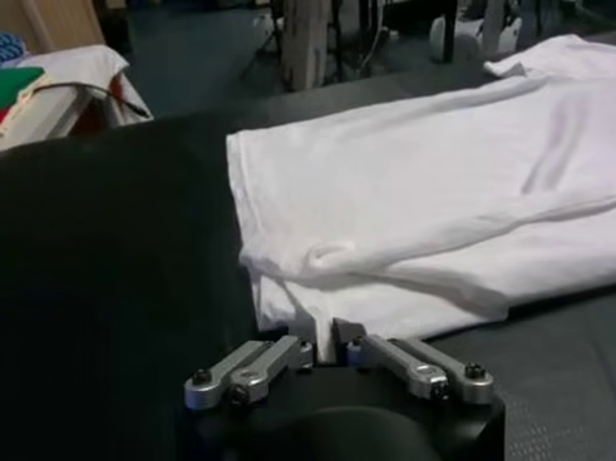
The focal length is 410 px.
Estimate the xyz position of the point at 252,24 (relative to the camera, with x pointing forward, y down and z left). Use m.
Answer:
(4.666, -2.341, 0.627)

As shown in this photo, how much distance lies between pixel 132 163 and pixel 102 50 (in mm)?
664

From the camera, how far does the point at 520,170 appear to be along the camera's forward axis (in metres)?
0.347

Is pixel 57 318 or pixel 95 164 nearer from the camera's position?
pixel 57 318

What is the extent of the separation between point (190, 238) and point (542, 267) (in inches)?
10.04

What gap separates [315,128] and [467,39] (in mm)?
2598

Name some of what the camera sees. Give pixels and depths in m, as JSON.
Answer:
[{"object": "white T-shirt", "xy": [472, 213], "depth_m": 0.292}]

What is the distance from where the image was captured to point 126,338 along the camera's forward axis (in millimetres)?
263

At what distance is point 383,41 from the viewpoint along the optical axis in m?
3.467

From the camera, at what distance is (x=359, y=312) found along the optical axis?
264mm

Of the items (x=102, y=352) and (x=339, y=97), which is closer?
(x=102, y=352)

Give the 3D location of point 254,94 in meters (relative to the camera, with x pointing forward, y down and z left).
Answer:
(2.910, -0.960, 0.381)

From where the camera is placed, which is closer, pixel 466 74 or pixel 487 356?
pixel 487 356

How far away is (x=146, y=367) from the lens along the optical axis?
0.244 meters

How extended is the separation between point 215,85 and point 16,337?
317.6 cm

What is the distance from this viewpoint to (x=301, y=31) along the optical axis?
7.948 feet

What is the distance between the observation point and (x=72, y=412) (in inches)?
8.95

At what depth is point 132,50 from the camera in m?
4.448
